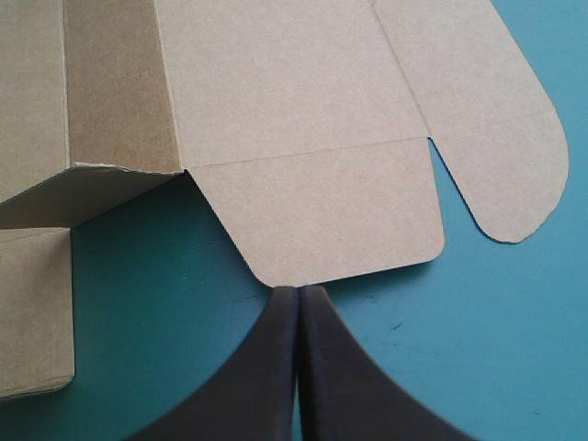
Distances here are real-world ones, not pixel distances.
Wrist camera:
The distance of point (x=413, y=226) from point (x=44, y=332) is about 0.25m.
The camera is separated from point (x=413, y=226) by 0.31m.
The estimated depth of point (x=360, y=415) from the camera is 0.07m.
Relative to the camera, point (x=444, y=250) sits at a depth of 0.31m.
Looking at point (x=526, y=180) and point (x=542, y=401), the one further back is point (x=526, y=180).
